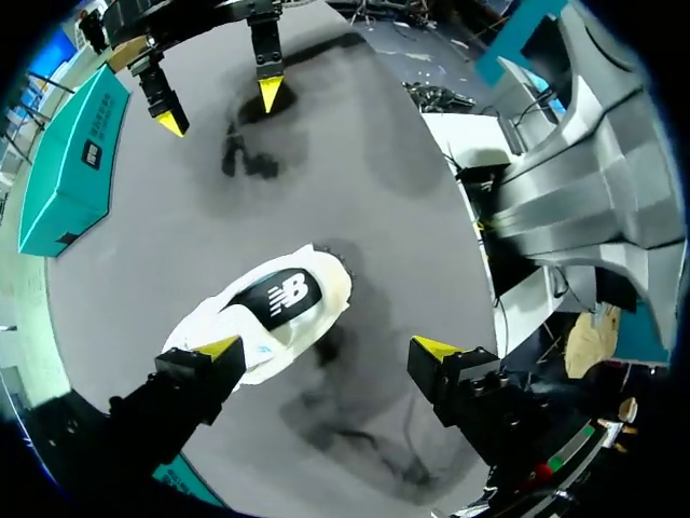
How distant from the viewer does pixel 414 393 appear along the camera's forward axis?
28.9 centimetres

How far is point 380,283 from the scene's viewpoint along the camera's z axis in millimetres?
300

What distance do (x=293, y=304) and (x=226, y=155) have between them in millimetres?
244

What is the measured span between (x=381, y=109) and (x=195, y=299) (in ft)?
1.380

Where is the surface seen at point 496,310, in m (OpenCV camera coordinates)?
(0.484, 0.158, 0.554)

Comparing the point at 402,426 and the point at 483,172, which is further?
the point at 483,172

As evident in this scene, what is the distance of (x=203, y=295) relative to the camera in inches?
10.71

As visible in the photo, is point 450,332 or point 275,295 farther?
point 450,332

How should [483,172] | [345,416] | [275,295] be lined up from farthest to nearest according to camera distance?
[483,172] > [345,416] > [275,295]

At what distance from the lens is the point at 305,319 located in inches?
9.47

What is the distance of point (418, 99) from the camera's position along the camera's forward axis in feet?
3.116

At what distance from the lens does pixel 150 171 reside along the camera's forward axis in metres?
0.276

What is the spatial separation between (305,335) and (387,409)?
0.661 ft

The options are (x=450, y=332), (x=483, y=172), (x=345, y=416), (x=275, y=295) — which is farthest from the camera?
(x=483, y=172)

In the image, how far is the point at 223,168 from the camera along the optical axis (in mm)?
292

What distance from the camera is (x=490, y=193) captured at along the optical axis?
608 millimetres

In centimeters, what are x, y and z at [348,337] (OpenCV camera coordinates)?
(1.6, 10.4, 28.8)

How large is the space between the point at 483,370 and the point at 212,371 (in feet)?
0.318

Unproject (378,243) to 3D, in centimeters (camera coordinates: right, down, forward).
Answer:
(5.8, -2.0, 30.5)

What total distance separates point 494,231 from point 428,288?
0.457 metres

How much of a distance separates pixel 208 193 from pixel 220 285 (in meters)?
0.134

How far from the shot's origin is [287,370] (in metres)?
0.275

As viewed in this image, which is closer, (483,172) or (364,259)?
(364,259)
